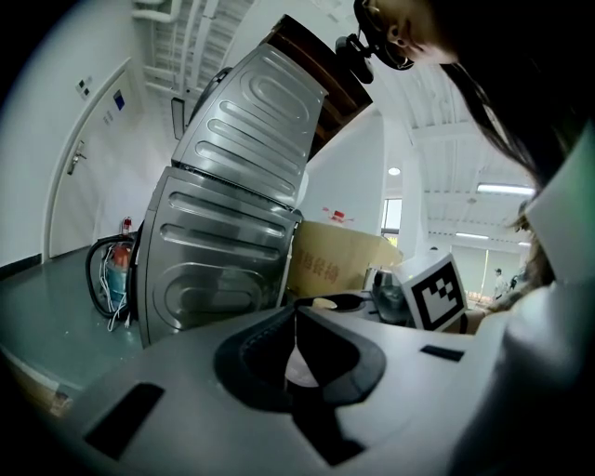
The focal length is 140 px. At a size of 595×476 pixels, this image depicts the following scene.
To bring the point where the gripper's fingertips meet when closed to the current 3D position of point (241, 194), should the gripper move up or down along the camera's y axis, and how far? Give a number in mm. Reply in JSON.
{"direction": "up", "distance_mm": 197}

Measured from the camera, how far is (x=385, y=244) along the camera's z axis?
0.544 meters

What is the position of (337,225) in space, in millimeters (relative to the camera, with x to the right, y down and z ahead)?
(232, -70, 760)

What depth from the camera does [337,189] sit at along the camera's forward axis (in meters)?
1.400

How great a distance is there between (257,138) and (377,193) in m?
1.055

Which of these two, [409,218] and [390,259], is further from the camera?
[409,218]

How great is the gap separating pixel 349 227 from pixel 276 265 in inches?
19.12

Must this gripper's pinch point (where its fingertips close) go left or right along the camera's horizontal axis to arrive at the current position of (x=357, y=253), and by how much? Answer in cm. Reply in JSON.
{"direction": "right", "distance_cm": 25.6}

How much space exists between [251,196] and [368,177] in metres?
1.162

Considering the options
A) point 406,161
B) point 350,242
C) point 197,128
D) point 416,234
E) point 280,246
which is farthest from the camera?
point 406,161

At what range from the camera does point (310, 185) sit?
170.2cm

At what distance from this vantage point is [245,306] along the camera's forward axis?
0.482 meters

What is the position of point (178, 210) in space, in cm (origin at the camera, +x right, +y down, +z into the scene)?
(-33.6, -7.8, 32.6)

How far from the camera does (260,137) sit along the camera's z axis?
44.3 centimetres

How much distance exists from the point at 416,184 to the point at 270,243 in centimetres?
212.9

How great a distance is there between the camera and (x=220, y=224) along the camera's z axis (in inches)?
16.07

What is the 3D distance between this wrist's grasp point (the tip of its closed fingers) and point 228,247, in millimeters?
395

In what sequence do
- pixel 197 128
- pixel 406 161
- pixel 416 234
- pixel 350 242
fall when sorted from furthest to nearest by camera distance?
pixel 406 161 > pixel 416 234 > pixel 350 242 > pixel 197 128

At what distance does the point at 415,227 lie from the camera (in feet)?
4.750

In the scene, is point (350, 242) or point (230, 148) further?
point (350, 242)

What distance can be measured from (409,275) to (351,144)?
1.740 meters

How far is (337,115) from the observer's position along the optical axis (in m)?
1.288

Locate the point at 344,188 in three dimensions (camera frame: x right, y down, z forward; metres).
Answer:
(0.488, -0.506, 1.335)

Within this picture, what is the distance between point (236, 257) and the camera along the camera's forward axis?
0.450 meters

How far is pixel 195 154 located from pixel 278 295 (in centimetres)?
59.0

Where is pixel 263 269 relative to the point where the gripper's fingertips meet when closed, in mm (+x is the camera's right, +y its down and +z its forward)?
(-132, 65, 407)

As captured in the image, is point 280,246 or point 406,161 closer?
point 280,246
